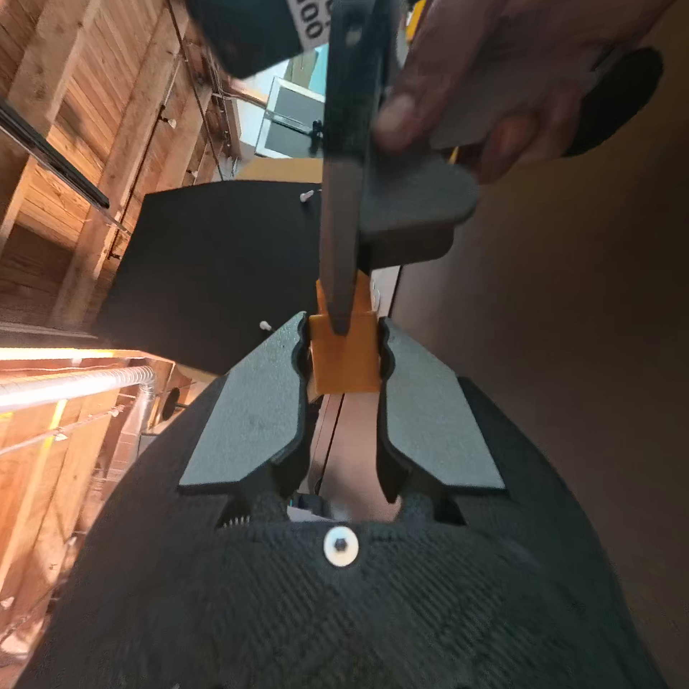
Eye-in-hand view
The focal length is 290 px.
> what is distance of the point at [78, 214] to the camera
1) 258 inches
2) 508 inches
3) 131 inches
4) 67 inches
3
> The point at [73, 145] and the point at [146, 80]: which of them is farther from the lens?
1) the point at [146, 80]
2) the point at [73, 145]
1
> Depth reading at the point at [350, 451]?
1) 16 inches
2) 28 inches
1
